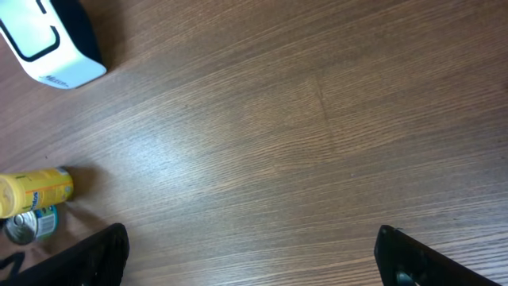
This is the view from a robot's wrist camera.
Query: How much more must the gripper move forward for its fingers to be level with the scanner @ (48, 44)? Tell me briefly.
Result: Estimated 27.0 centimetres.
Query: What's the sideways correction so the jaws line up with the scanner @ (48, 44)? Tell me briefly.
Result: From here, 25.9 centimetres to the left.
